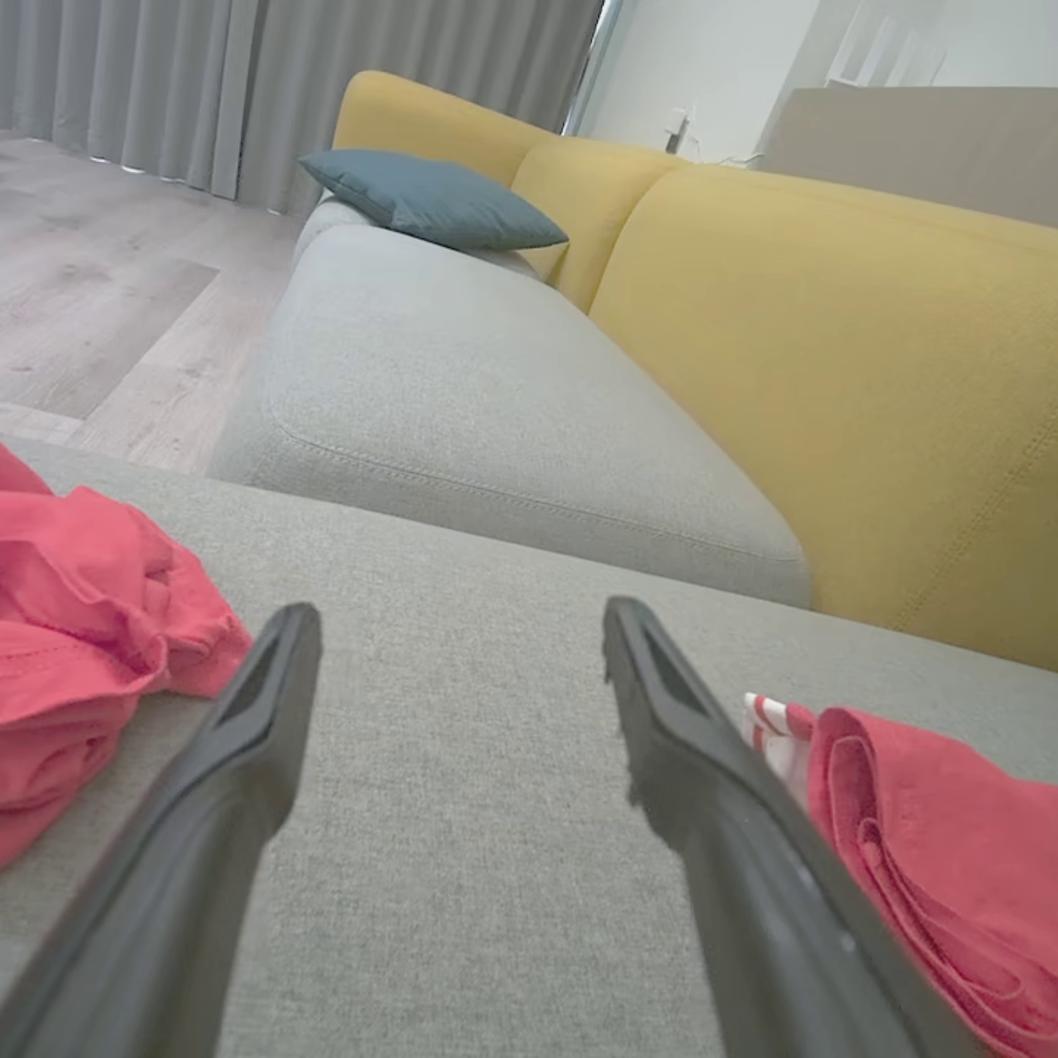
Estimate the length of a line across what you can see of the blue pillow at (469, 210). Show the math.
Actual size ≈ 64.5 cm
Endpoints: (302, 159), (566, 240)
Size in pixels = √((566 − 302)² + (240 − 159)²) = 276 px
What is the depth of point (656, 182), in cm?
145.7
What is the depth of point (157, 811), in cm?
7.0
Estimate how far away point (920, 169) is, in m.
1.161
